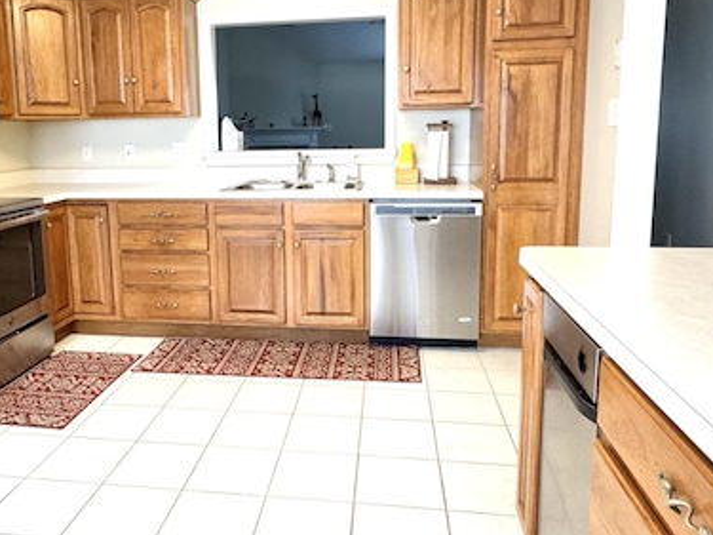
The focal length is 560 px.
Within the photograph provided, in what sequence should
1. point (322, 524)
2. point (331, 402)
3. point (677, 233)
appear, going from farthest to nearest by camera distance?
1. point (677, 233)
2. point (331, 402)
3. point (322, 524)

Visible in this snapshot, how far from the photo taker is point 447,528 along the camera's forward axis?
184 cm

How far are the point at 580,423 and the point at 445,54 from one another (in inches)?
97.4

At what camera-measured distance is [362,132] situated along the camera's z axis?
3616 mm

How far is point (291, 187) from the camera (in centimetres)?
342

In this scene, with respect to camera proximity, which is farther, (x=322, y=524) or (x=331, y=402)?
(x=331, y=402)

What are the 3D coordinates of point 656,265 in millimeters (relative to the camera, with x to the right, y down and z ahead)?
(704, -12, 1425)

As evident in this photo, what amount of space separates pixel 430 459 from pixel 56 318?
2259mm

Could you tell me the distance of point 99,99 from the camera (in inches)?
130

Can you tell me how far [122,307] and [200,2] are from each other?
2.01 metres

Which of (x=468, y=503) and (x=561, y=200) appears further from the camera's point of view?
(x=561, y=200)

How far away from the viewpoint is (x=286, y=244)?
316cm

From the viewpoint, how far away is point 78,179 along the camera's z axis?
12.3 feet

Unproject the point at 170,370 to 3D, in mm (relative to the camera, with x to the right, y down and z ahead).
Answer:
(-987, 531, 2926)

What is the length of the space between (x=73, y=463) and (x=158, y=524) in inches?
21.2

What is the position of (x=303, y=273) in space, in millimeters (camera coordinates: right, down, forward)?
(-315, 23, 3194)

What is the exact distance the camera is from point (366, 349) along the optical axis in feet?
10.7

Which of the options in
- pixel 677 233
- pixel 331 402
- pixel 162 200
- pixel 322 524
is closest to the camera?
pixel 322 524

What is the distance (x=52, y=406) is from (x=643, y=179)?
2758mm

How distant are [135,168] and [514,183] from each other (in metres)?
2.44

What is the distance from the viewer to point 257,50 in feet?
11.7

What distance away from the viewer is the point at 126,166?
3.70 m
